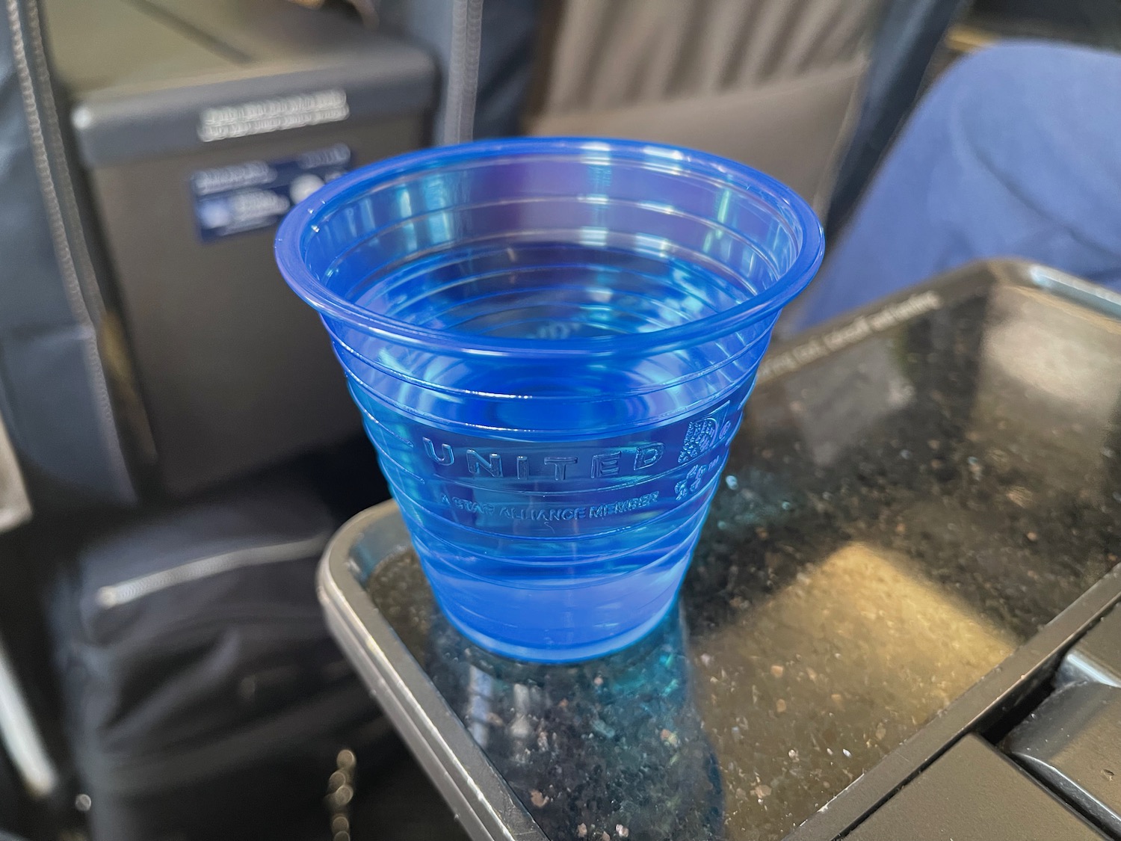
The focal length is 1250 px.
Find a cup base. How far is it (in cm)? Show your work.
Position in the image: (564, 649)
Edge pixels: (456, 629), (656, 627)
Size in the image = √((656 - 456)² + (629 - 627)²) = 200 px
Actual size ≈ 4.1 cm
Distance from the camera = focal length × actual size / size in the image = 1250 × 4.1 / 200 = 25.6 cm
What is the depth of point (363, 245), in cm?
24.1
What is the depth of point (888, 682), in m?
0.249
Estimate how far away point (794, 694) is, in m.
0.247
